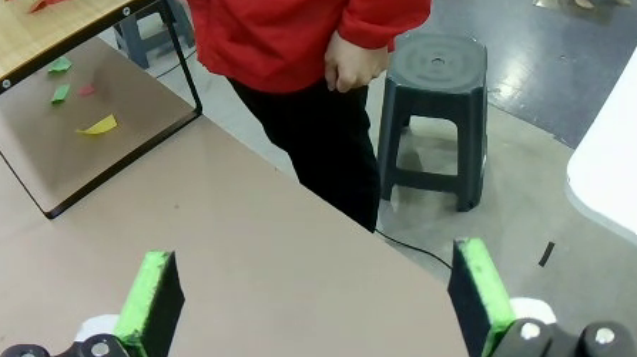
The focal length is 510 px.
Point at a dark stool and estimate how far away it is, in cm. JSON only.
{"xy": [438, 73], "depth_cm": 128.5}
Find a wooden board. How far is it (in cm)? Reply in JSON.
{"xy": [0, 41], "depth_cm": 44.5}
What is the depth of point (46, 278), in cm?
42.7
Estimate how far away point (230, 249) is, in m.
0.430
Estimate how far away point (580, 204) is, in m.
0.404
